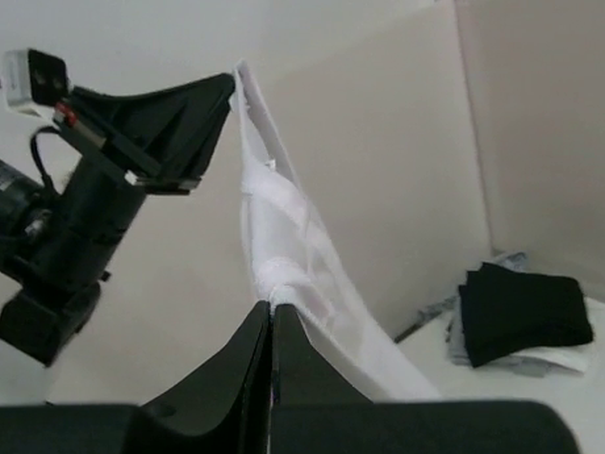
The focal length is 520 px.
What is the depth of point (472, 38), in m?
0.936
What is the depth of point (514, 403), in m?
0.034
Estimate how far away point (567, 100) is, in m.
0.833
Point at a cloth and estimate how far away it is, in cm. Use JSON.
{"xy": [293, 259], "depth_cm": 18.3}
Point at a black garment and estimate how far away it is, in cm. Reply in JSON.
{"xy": [513, 311], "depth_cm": 85.5}
